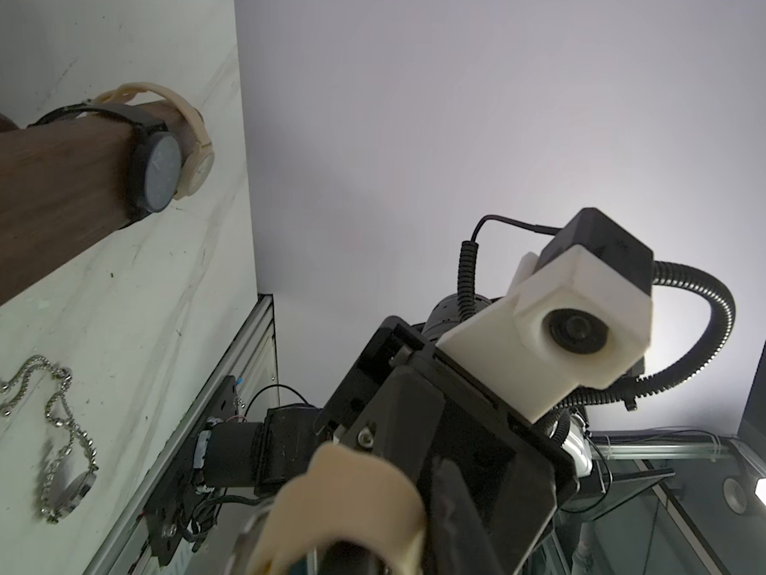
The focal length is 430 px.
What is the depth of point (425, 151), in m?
0.719
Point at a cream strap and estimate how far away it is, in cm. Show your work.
Pixel: (354, 501)
Edges: (258, 537), (425, 537)
Size in the image = 425 - 258 = 167 px
Real size ≈ 2.9 cm
Distance = focal length · real size / size in the image = 430 · 2.9 / 167 = 7.5 cm
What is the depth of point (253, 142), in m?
0.705
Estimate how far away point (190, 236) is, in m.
0.460
